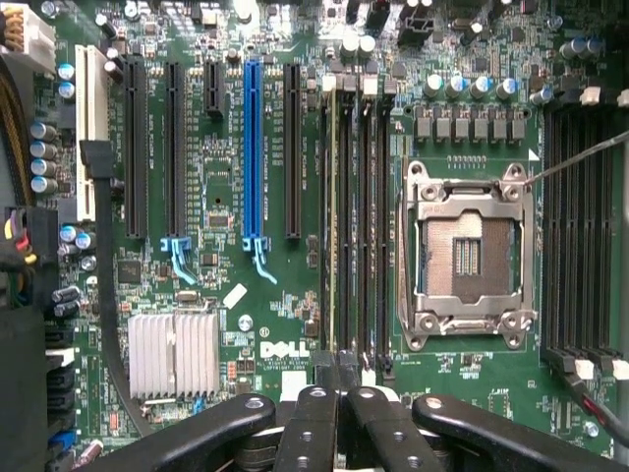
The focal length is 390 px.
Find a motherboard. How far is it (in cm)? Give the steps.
Location: (328, 159)
Edge pixels: (58, 228), (617, 228)
Size in the image = 617 − 58 = 559 px
Real size ≈ 31.1 cm
Distance = focal length × real size ÷ size in the image = 390 × 31.1 ÷ 559 = 21.7 cm
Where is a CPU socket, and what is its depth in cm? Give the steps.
Location: (464, 230)
Edge pixels: (467, 180), (467, 334)
Size in the image = 334 − 180 = 154 px
Real size ≈ 8.5 cm
Distance = focal length × real size ÷ size in the image = 390 × 8.5 ÷ 154 = 21.5 cm
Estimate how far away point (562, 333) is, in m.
0.217
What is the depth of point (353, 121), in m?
0.211
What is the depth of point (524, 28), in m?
0.216
